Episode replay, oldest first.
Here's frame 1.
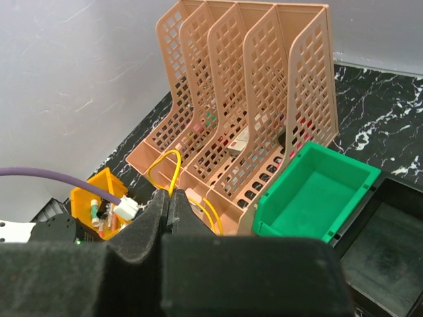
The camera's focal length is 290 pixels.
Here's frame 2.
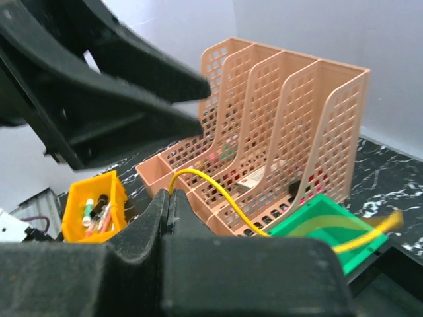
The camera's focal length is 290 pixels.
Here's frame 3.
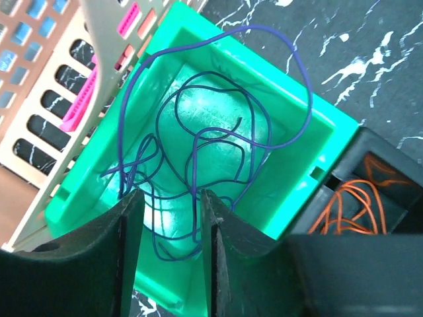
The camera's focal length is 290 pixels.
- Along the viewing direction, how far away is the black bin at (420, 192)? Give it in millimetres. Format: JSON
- {"answer_mm": 177}
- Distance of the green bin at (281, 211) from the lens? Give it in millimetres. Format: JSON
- {"answer_mm": 165}
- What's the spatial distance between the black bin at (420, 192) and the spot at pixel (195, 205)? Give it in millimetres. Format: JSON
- {"answer_mm": 148}
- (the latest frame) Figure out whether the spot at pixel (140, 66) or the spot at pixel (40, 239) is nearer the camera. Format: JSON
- {"answer": "spot at pixel (140, 66)"}
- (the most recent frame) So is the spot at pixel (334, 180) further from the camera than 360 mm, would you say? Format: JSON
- {"answer": false}
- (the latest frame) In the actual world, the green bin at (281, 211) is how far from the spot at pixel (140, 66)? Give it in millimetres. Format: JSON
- {"answer_mm": 111}
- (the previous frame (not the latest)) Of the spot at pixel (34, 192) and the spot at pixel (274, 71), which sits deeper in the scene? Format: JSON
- {"answer": "spot at pixel (34, 192)"}
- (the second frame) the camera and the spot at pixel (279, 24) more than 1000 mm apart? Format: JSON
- {"answer": false}
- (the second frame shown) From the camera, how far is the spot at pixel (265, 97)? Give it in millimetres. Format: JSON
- {"answer_mm": 566}
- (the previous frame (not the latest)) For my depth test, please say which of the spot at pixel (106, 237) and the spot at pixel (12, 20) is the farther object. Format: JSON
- {"answer": "spot at pixel (106, 237)"}
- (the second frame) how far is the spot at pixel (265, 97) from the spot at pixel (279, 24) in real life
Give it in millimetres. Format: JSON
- {"answer_mm": 346}
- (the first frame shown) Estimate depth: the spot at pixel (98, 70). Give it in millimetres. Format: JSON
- {"answer_mm": 760}
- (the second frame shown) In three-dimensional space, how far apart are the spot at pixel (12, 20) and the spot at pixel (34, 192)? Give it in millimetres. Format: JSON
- {"answer_mm": 799}
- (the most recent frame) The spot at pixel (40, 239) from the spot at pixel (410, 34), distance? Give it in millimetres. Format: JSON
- {"answer_mm": 315}
